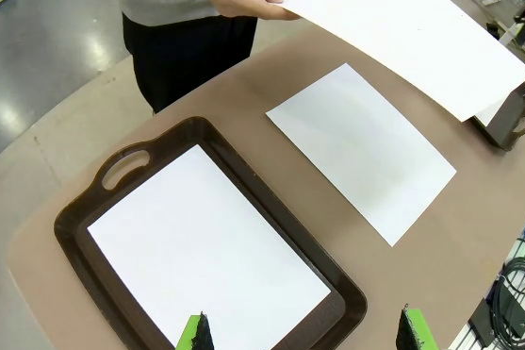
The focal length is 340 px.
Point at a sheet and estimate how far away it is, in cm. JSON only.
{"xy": [350, 131], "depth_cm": 56.5}
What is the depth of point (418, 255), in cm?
52.2
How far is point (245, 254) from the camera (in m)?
0.466
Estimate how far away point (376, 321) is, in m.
0.478
